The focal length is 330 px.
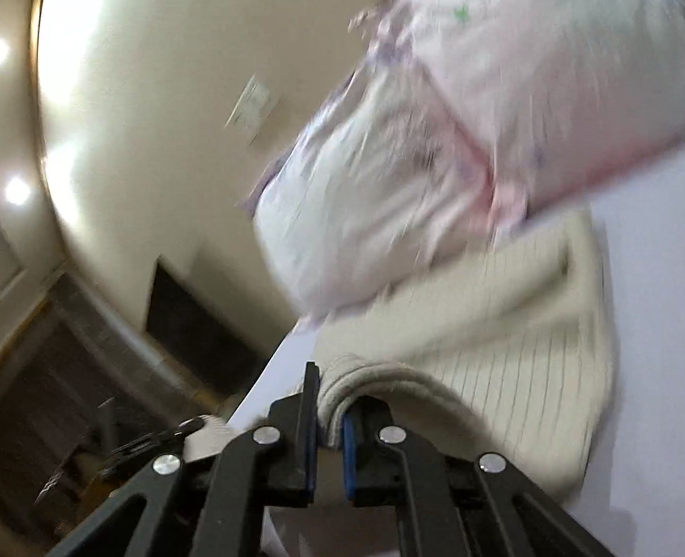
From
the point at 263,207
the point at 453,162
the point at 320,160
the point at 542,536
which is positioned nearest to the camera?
the point at 542,536

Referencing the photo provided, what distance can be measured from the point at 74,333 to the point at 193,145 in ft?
10.730

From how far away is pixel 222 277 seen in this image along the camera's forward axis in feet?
4.020

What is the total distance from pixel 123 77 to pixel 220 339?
107.9cm

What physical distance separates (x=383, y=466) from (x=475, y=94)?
0.401 meters

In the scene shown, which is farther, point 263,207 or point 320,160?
point 263,207

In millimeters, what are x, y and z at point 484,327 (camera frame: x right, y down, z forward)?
(149, 49, 312)

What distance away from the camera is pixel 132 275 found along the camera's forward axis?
1817 millimetres

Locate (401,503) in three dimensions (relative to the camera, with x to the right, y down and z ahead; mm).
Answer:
(14, 52, 62)

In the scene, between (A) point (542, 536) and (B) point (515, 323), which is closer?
(A) point (542, 536)

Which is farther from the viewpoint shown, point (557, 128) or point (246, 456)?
point (557, 128)

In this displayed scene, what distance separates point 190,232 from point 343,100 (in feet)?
2.934

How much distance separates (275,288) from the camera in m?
1.097

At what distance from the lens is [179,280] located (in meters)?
1.112

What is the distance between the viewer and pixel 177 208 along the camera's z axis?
3.527 feet

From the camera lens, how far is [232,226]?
98.9 cm

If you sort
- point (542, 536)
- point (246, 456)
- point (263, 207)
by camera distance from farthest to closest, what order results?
point (263, 207)
point (246, 456)
point (542, 536)

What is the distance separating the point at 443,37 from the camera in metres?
0.309

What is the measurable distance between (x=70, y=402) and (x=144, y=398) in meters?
0.947

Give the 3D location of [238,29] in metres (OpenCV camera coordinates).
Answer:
(-0.223, -0.563, 0.539)

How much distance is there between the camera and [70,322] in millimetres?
2646

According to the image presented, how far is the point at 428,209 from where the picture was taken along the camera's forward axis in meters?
0.449

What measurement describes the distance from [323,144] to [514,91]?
325mm
